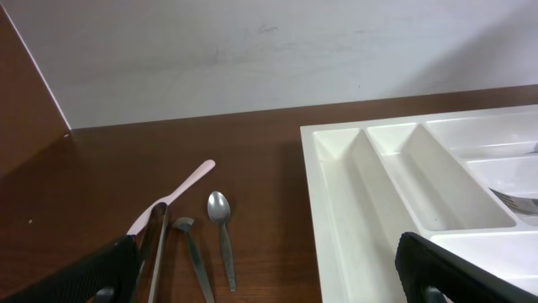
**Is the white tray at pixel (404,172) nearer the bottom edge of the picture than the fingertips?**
No.

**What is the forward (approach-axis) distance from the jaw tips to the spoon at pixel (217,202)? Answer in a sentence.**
Moving straight along its axis, the tool tip reaches the level of the spoon at pixel (217,202) after 20.0 cm.

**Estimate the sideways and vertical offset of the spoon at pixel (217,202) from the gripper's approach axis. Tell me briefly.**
You'd move 6.4 cm to the left and 12.8 cm down.

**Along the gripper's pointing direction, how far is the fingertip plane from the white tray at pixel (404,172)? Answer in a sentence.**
The forward offset of the white tray from the gripper's fingertips along the approach axis is 25.9 cm.

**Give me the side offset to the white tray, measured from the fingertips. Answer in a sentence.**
The side-to-side move that centers the gripper on the white tray is 18.8 cm to the right.

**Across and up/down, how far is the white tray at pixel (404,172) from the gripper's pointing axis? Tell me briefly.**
It's 18.8 cm to the right and 12.0 cm down.

